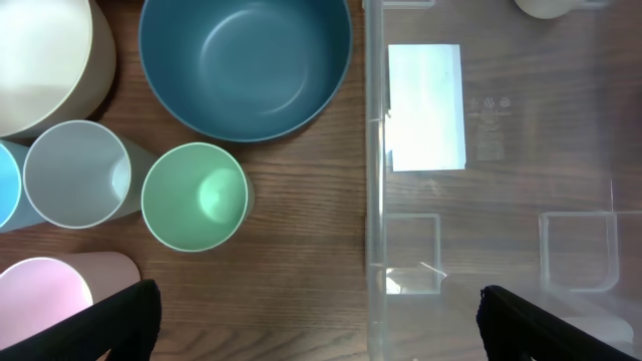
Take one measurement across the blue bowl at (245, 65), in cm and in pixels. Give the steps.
True size ≈ 15.8 cm
Edges: (144, 71), (346, 71)
Size in the image = 346 − 144 = 202 px
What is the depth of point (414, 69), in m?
0.316
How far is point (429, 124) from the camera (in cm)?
31.4
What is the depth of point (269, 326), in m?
0.310
